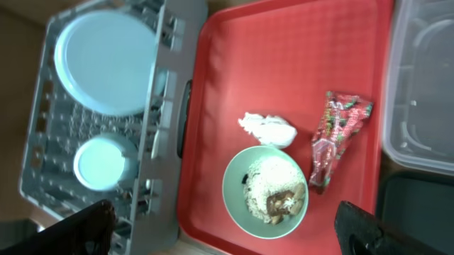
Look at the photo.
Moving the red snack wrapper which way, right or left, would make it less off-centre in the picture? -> Left.
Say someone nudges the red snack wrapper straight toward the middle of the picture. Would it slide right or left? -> Left.
